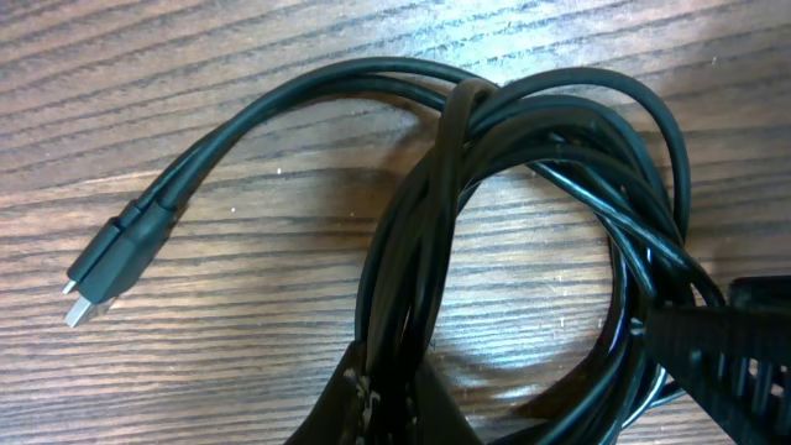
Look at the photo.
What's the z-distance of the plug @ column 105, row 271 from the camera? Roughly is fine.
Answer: 13 cm
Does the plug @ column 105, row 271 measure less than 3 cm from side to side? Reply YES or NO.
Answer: YES
